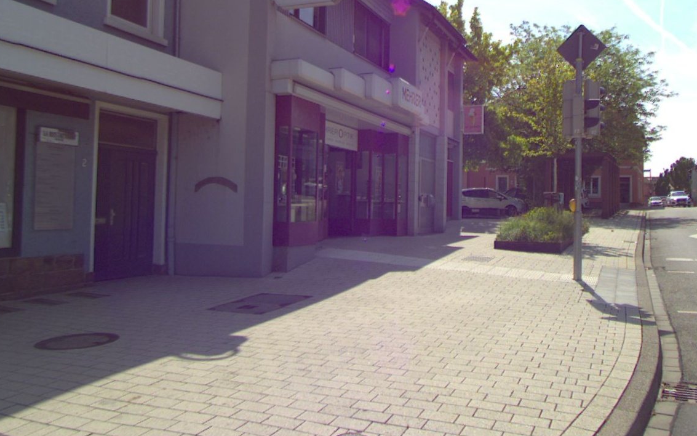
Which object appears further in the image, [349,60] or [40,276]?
[349,60]

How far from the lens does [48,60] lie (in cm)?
764

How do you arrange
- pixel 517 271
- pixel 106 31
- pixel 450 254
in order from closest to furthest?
pixel 106 31, pixel 517 271, pixel 450 254

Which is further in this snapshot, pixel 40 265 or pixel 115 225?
pixel 115 225

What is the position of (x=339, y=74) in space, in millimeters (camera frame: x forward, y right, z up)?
(11119, -168, 2543)

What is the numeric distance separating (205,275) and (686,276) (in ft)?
27.8

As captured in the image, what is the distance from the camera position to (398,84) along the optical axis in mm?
12617

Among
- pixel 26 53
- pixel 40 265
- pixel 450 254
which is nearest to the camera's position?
pixel 26 53

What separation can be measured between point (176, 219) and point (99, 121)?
6.99ft

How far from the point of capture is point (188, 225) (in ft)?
36.5

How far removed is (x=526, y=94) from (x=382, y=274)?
22357mm

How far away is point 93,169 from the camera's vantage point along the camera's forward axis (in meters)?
9.59

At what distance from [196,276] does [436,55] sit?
370 inches

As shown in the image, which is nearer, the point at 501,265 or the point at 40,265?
the point at 40,265

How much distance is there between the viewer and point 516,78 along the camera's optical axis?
27268 mm

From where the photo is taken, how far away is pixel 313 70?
33.9 ft

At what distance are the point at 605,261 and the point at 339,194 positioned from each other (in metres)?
6.37

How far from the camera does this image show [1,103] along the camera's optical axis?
801cm

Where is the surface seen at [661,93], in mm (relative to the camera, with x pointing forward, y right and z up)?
(27927, 14692, 5588)

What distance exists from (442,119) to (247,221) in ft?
23.5

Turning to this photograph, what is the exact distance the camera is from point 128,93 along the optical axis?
876cm

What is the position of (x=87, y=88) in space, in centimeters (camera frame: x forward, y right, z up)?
(821, -349, 166)

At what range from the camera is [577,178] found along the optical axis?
29.9 m
